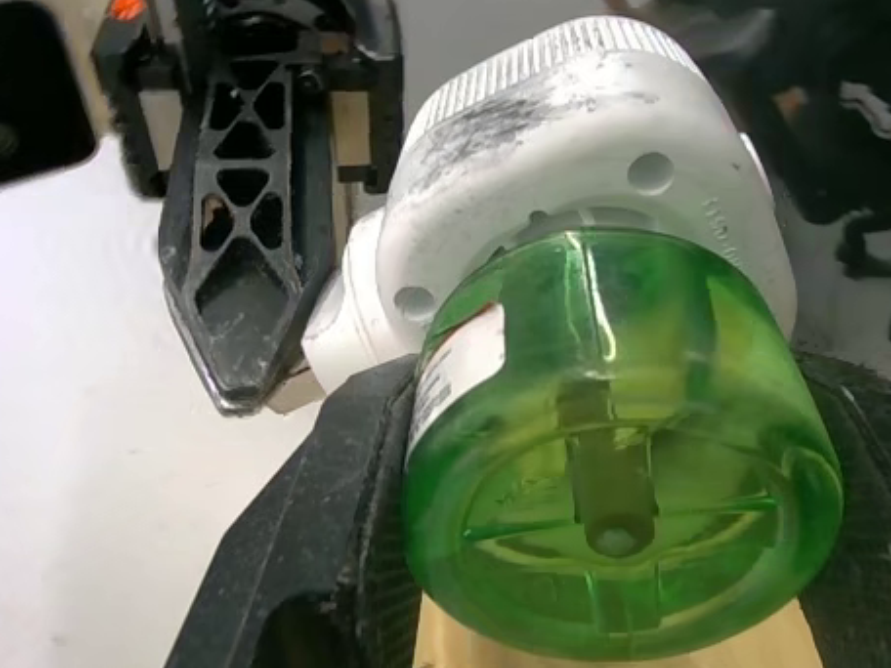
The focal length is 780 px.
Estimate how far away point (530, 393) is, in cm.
6.5
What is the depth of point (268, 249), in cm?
12.5
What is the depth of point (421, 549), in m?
0.072
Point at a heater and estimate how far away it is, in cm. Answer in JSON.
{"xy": [571, 145], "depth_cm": 8.6}
